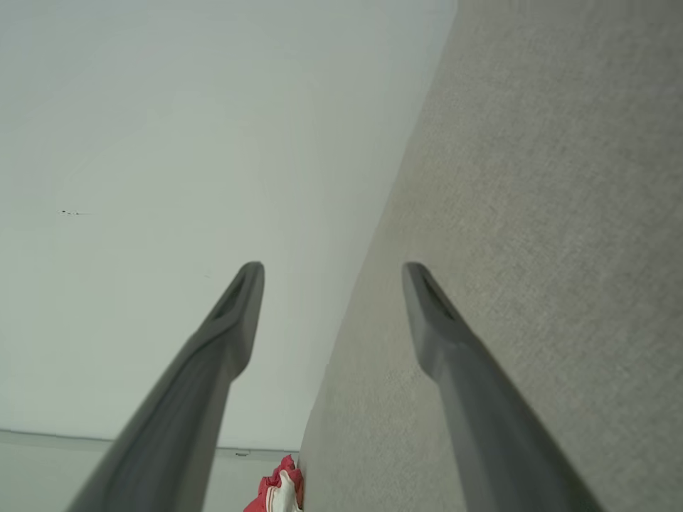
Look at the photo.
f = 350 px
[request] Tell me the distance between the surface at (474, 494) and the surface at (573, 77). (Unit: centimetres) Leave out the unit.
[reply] 19.4
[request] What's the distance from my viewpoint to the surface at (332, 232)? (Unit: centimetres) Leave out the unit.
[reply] 67.3
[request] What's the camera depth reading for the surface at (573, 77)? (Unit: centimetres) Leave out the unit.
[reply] 17.2
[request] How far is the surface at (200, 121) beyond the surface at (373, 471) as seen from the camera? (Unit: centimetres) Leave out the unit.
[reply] 24.4
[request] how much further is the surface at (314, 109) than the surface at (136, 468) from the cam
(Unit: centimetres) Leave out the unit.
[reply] 50.2
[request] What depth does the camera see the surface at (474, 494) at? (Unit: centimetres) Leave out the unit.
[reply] 6.3
